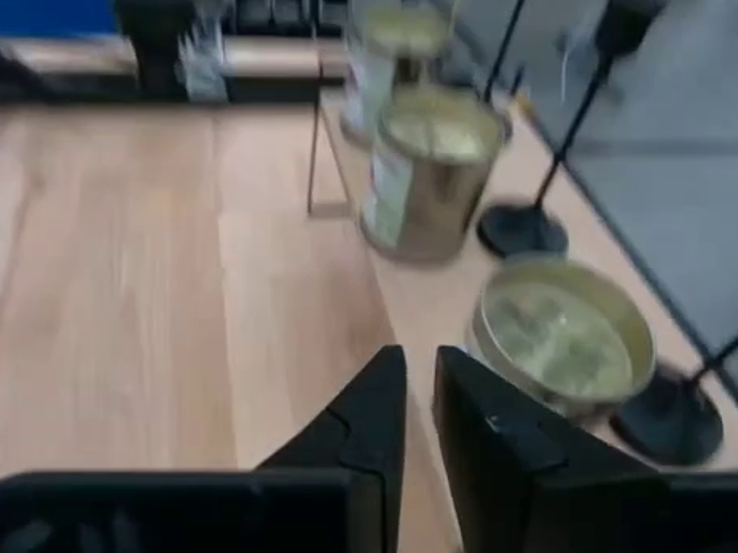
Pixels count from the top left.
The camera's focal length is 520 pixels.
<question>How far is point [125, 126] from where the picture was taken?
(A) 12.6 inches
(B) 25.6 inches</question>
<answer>B</answer>
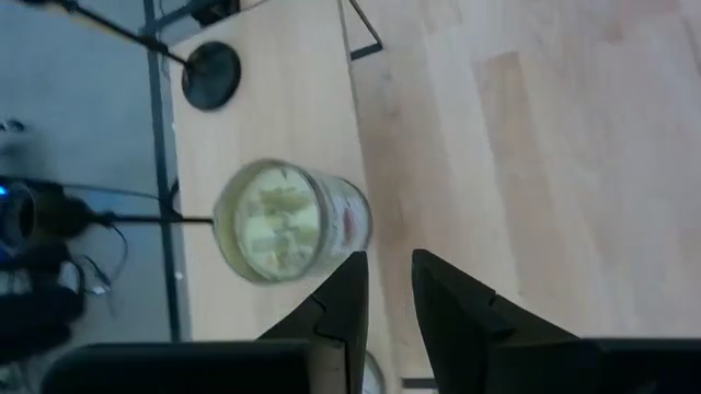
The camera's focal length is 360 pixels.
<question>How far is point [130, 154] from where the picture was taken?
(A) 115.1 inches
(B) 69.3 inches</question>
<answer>B</answer>
